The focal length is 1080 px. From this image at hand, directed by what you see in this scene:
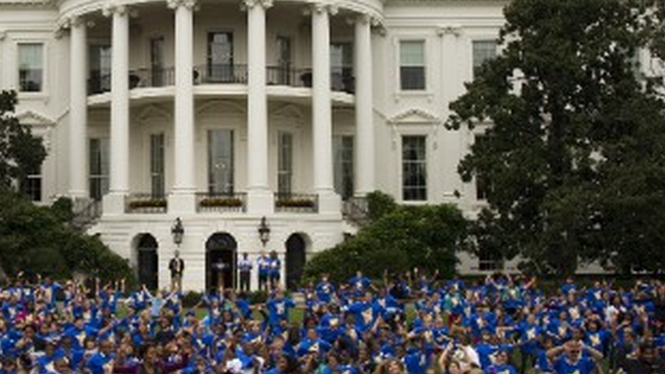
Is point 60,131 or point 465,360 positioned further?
point 60,131

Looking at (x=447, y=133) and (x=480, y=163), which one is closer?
(x=480, y=163)

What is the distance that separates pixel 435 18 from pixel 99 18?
14.1 metres

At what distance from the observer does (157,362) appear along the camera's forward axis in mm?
13829

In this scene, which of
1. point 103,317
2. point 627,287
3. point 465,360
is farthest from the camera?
point 627,287

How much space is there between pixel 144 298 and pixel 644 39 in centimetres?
1932

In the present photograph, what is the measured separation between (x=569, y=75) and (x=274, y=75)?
39.7ft

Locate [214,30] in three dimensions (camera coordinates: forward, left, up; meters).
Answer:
(42.48, 4.65, 6.19)

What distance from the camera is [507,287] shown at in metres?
26.9

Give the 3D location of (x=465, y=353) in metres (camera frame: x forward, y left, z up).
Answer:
(15.66, -1.86, -2.37)

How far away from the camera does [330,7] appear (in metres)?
40.6

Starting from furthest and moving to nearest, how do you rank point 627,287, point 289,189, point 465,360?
point 289,189
point 627,287
point 465,360

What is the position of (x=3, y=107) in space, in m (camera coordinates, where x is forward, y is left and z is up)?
(37.23, 11.63, 2.80)

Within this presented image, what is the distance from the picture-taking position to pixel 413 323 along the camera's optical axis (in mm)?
20210

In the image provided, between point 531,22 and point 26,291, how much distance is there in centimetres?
1918

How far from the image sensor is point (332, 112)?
44.2 metres

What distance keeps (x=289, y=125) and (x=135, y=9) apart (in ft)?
25.3

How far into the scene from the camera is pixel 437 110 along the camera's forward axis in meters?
45.7

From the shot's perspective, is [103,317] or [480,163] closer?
[103,317]

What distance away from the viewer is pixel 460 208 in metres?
43.4

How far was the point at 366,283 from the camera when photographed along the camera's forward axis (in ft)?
91.7

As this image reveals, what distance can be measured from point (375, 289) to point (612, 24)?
14.2m

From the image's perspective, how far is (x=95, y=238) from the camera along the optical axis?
36618 millimetres
